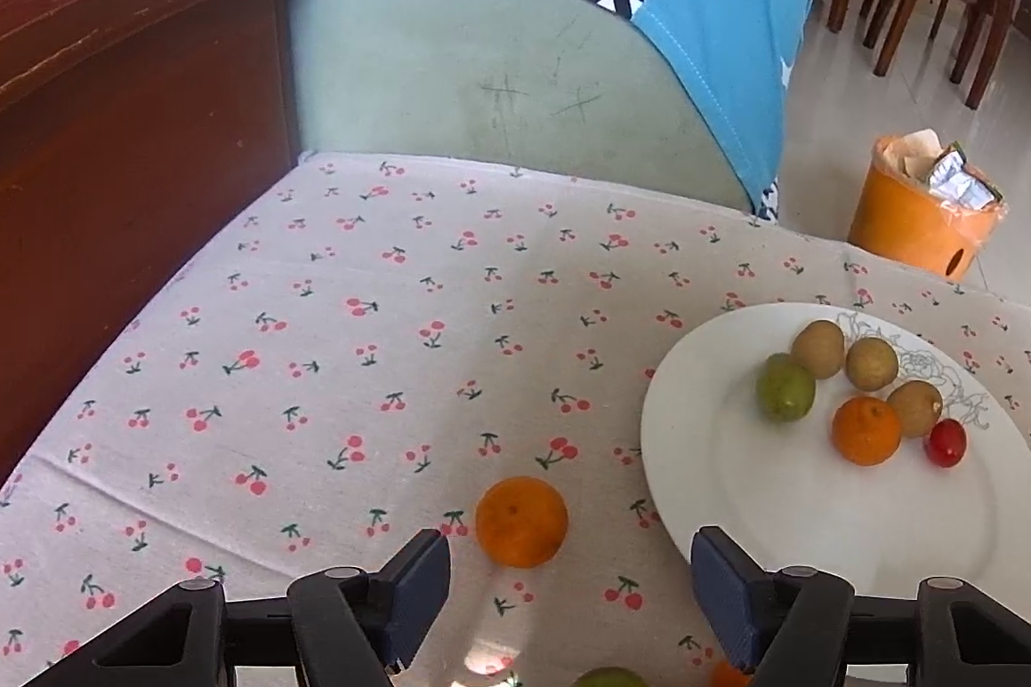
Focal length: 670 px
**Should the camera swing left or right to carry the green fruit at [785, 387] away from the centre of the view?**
left

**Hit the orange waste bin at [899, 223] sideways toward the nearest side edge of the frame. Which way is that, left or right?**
right

